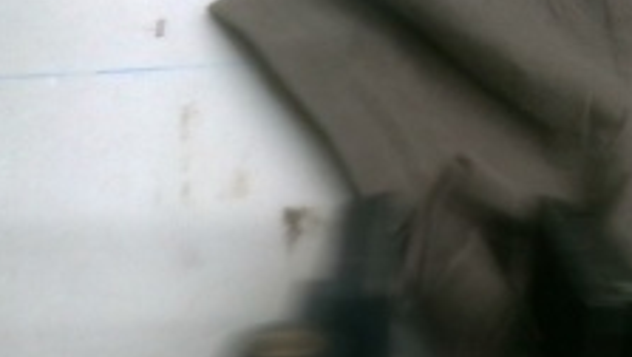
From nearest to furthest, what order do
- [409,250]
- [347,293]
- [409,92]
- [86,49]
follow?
[347,293]
[409,250]
[409,92]
[86,49]

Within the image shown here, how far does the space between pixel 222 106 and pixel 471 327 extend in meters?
0.072

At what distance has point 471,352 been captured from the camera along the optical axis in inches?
3.49

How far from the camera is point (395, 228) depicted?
97 millimetres

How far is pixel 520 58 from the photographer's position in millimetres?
111

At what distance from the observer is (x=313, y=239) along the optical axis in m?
0.117

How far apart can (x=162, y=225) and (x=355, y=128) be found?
0.040 metres

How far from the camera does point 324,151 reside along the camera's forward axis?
5.03 inches

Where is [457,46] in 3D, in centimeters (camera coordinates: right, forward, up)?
(2.7, 11.7, 2.5)

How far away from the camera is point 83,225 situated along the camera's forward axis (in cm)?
12.0

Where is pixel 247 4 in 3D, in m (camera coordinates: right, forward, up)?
(-0.015, 0.148, 0.040)

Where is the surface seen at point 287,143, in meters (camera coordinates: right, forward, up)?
(-0.005, 0.129, 0.007)

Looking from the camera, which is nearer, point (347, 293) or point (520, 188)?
point (347, 293)

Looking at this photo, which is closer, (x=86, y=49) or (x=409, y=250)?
(x=409, y=250)

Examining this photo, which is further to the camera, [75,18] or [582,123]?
[75,18]

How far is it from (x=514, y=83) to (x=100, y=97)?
0.084 meters

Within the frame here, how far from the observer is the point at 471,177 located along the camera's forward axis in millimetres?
101

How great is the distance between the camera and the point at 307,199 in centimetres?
12.2

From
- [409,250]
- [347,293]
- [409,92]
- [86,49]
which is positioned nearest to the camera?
[347,293]

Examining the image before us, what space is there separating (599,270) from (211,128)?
84 millimetres

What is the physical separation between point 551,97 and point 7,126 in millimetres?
106

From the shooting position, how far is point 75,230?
11.9 cm

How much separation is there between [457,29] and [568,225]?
1.91 inches
